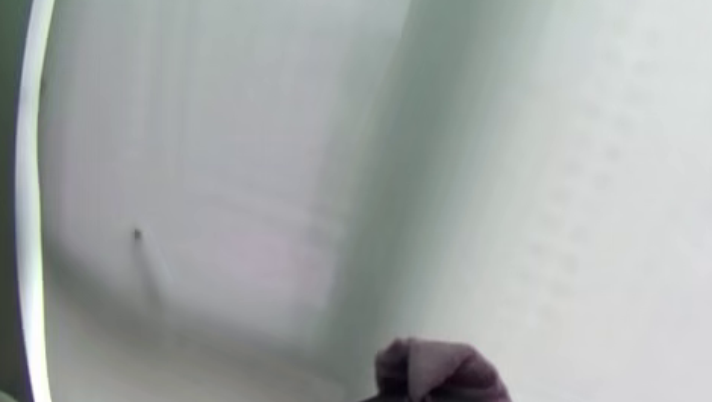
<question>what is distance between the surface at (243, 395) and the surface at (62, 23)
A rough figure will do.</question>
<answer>55 centimeters</answer>
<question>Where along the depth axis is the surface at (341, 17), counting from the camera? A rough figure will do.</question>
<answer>49 centimeters</answer>
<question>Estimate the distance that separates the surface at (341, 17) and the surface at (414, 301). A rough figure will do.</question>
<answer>30 centimeters</answer>
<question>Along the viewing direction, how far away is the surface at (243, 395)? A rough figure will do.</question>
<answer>63 centimeters</answer>
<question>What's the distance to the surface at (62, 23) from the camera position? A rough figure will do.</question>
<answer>59 centimeters</answer>
